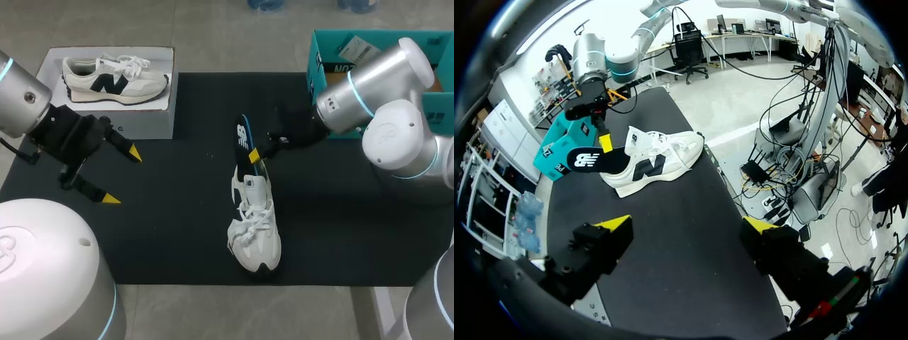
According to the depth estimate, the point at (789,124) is 93 centimetres from the camera.
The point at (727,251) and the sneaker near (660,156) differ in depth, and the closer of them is the point at (727,251).
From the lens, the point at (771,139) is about 89 centimetres away.
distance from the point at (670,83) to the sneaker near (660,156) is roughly 265 centimetres
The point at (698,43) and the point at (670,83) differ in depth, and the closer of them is the point at (698,43).
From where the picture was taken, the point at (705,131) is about 157 centimetres away.
